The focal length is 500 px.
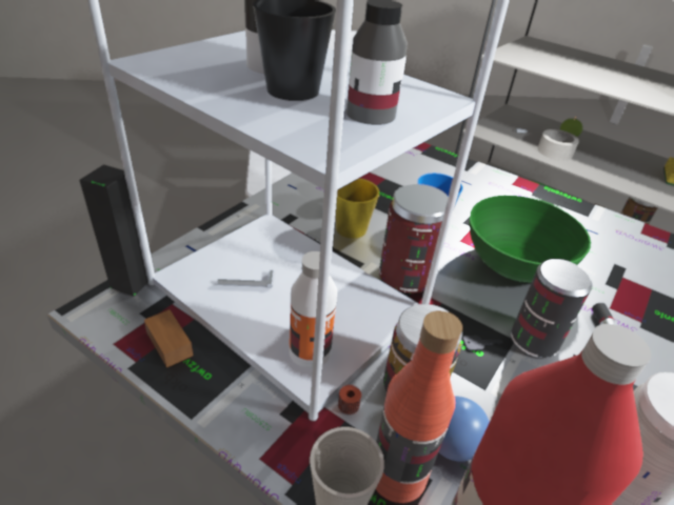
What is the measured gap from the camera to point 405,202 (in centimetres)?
68.2

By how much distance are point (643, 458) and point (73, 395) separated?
1.506 m

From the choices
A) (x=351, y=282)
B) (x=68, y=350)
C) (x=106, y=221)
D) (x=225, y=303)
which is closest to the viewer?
(x=106, y=221)

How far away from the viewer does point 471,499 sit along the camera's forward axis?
375 millimetres

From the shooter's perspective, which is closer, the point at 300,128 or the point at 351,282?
the point at 300,128

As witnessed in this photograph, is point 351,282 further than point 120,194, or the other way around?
point 351,282

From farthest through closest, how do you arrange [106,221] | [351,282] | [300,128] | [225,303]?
[351,282], [225,303], [106,221], [300,128]

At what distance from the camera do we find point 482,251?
75.9 centimetres

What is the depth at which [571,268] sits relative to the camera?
63.0 cm

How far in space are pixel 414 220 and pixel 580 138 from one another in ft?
3.748

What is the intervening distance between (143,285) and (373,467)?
426 millimetres

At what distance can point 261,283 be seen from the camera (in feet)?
2.347

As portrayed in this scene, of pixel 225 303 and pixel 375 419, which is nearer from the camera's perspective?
pixel 375 419

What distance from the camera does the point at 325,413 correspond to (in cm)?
58.3

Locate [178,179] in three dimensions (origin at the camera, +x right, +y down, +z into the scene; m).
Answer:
(-0.775, -0.358, 2.468)

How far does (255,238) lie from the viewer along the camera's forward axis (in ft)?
2.645

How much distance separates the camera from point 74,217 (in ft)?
7.126

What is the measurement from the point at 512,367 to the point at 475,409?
6.12 inches

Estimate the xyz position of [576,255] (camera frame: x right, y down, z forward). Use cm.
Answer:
(37.2, 0.4, 78.3)

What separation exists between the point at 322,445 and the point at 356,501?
58mm

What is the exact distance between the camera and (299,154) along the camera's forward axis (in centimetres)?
40.5

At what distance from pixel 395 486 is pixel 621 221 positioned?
723 millimetres

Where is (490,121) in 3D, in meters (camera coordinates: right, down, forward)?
(0.488, -0.417, 1.606)
